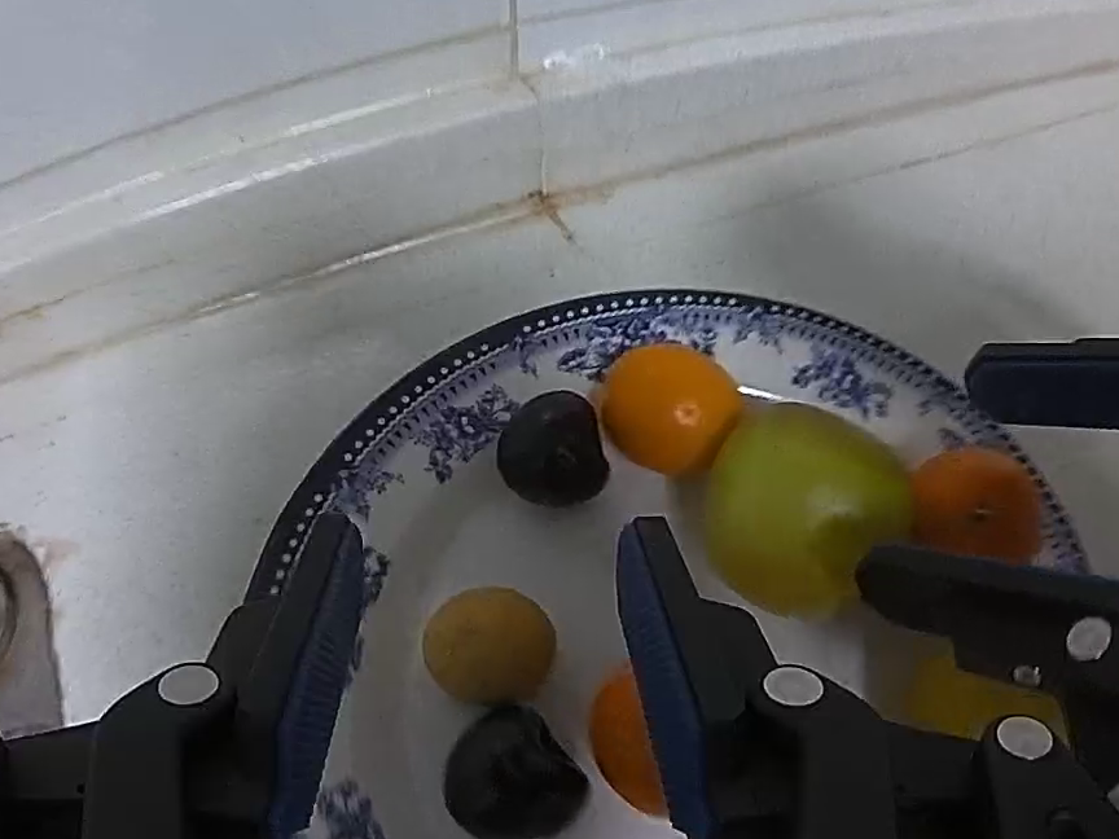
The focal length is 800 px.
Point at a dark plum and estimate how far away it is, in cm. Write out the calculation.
Pixel: (553, 447)
Edge pixels: (536, 397), (564, 507)
Size in the image = sqrt((564 - 536)**2 + (507 - 397)**2) = 114 px
Physical size ~ 2.8 cm
Depth = focal length * physical size / size in the image = 800 * 2.8 / 114 = 19.6 cm
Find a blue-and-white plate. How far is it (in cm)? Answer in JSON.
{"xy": [369, 492], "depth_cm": 19.5}
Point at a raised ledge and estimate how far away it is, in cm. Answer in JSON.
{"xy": [539, 105], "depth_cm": 24.1}
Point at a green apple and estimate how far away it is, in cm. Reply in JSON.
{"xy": [803, 519], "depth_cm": 15.5}
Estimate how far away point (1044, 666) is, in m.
0.089
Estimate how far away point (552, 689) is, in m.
0.171
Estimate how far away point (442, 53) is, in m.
0.229
